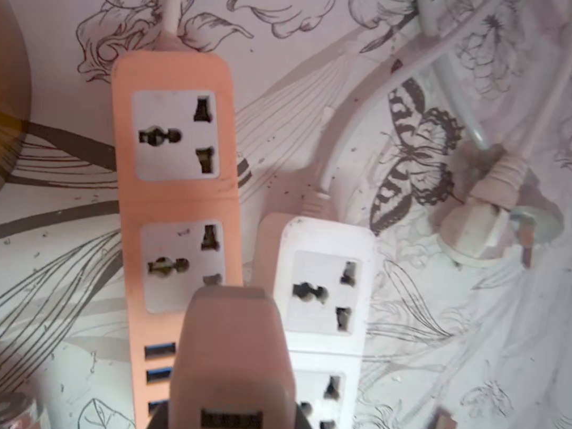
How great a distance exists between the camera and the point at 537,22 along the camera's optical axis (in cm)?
24.5

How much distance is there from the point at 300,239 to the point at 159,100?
0.08m

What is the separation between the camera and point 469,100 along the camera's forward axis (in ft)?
0.75

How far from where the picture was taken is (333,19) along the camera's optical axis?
195mm

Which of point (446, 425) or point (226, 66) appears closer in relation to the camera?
point (226, 66)

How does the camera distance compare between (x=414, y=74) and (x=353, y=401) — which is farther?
(x=414, y=74)

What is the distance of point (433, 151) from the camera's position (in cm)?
22.2

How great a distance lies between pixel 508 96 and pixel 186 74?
0.20m

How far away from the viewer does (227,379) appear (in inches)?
2.69

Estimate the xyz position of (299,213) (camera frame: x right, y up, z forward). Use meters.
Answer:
(0.005, 0.001, 0.192)

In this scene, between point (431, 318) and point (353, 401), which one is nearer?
point (353, 401)

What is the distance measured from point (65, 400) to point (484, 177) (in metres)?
0.24

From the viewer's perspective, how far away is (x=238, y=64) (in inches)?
6.93

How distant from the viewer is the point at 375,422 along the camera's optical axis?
0.21m

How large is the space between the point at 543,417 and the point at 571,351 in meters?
0.04

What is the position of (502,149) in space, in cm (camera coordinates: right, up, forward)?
(11.8, 3.4, 22.2)

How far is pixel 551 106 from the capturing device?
0.724 ft
